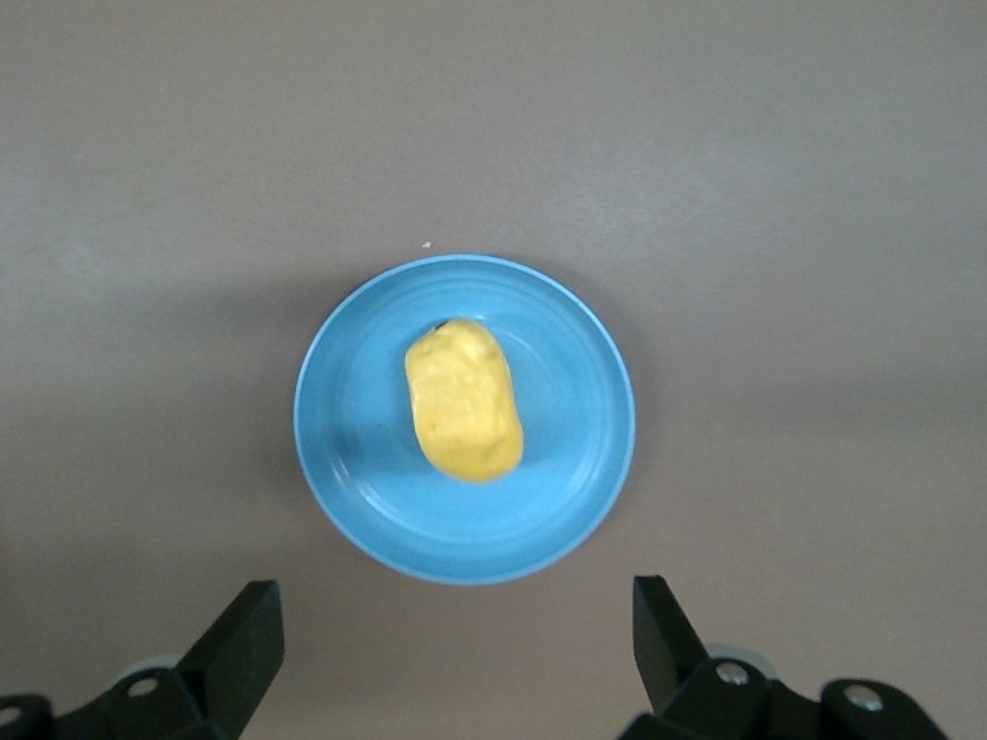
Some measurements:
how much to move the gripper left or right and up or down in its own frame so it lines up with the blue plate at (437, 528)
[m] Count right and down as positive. -0.025, 0.060
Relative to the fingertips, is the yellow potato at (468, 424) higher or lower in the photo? higher
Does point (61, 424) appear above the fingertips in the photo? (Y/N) Y
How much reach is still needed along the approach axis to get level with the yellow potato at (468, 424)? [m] 0.157
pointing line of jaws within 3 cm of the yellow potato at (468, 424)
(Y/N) Y
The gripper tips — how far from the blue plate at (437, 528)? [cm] 21.0
